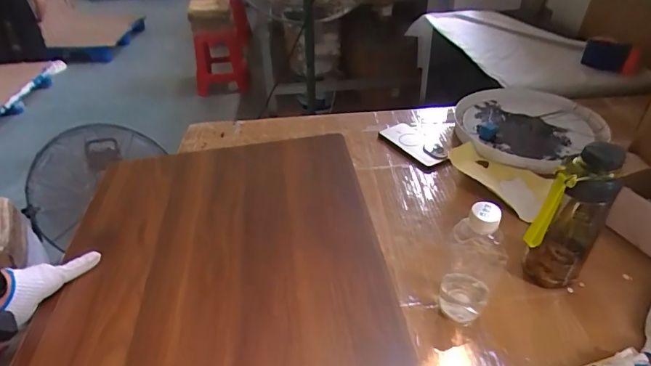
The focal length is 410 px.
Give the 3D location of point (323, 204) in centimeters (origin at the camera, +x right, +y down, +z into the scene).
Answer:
(-0.3, 3.7, 72.4)

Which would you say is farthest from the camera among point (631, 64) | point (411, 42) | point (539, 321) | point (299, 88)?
point (299, 88)

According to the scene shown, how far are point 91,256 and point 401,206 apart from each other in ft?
1.726

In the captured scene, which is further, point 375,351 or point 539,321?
point 539,321

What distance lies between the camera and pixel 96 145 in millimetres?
1630

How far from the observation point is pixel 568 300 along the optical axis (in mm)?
604

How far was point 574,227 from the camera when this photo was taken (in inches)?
21.01

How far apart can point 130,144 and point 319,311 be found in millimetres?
1307

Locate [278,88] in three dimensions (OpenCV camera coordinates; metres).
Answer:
(-0.286, -0.578, 2.525)

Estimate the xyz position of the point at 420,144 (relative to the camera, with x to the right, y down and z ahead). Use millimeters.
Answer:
(215, -88, 941)

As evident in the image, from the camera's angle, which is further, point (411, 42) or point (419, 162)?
point (411, 42)

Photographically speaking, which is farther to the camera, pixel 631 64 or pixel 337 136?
pixel 631 64

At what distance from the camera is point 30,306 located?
0.583m

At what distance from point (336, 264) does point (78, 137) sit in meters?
1.382

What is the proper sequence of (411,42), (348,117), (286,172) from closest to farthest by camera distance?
1. (286,172)
2. (348,117)
3. (411,42)

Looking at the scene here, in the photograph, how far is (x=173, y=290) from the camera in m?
0.609

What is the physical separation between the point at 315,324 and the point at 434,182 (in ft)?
1.337

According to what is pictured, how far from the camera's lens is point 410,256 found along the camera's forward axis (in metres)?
0.649

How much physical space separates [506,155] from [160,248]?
68.8 cm

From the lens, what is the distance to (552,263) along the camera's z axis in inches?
23.42

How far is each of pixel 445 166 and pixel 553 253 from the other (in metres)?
0.302

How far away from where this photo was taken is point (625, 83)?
3.770 ft

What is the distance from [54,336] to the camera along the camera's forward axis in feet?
1.855
